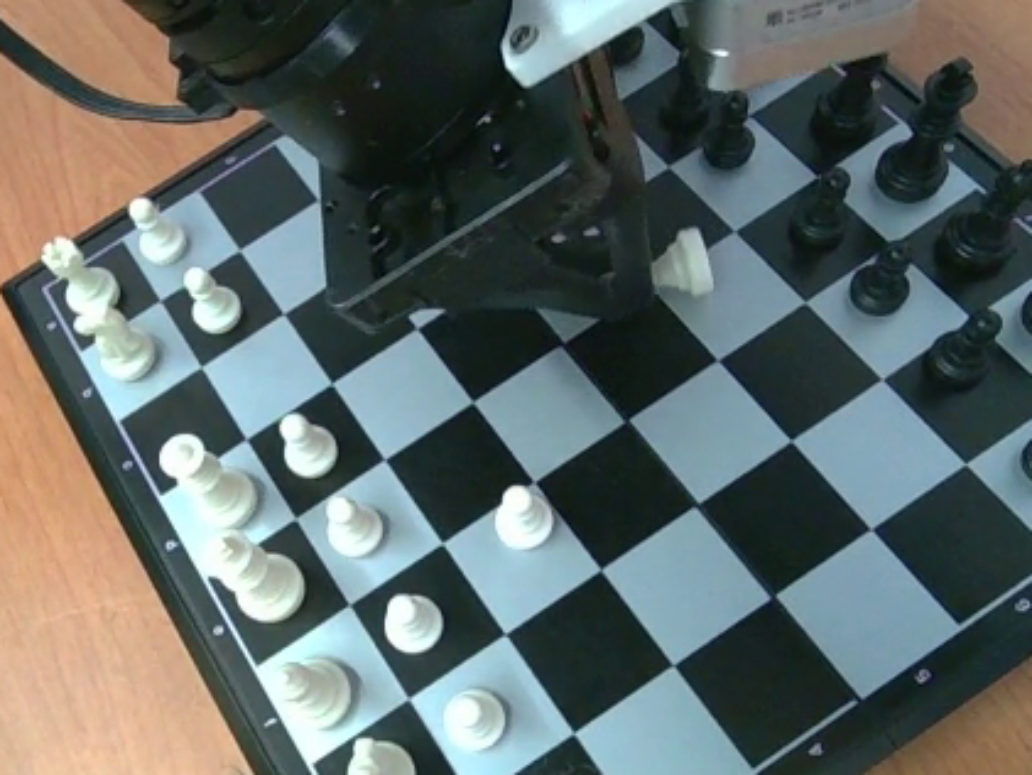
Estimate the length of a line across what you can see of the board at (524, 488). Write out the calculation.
Physical size ≈ 24.6 cm
Endpoints: (207, 681), (933, 242)
Apparent size = √((933 − 207)² + (681 − 242)²) = 848 px
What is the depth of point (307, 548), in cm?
28.1
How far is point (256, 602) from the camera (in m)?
0.267
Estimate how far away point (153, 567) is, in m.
0.289
